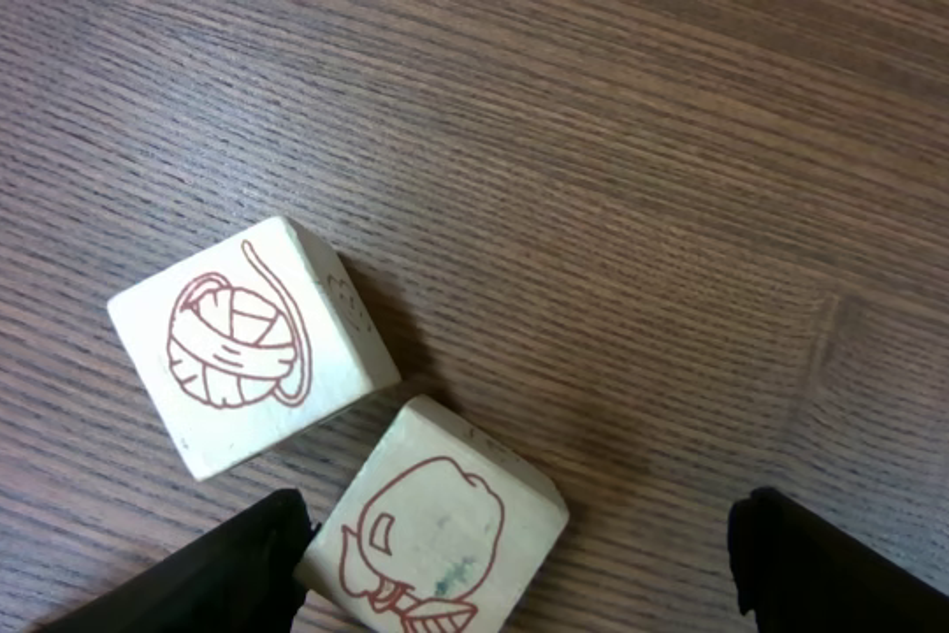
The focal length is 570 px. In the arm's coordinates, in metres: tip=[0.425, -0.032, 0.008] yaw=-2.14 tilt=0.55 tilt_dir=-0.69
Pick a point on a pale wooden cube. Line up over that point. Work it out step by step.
Pale wooden cube: pixel (253, 343)
Going straight down, the gripper lands at: (524, 519)
Error right in the picture ≈ -0.041 m
Error up in the picture ≈ 0.029 m
Picture right, in the arm's axes = (cos(yaw), sin(yaw)) = (cos(-2.14), sin(-2.14)) = (-0.539, -0.842)
Picture up, in the arm's axes = (-sin(yaw), cos(yaw)) = (0.842, -0.539)
Move = error right × picture right + error up × picture up = -0.041 × (-0.539, -0.842) + 0.029 × (0.842, -0.539) = (0.047, 0.019) m
Goal = tip + move = (0.425, -0.032) + (0.047, 0.019) = (0.472, -0.013) m
Distance to move = √(0.047² + 0.019²) = 0.051 m
Lined up to begin with (within 0.02 m)? 0.051 ≥ 0.02, so no
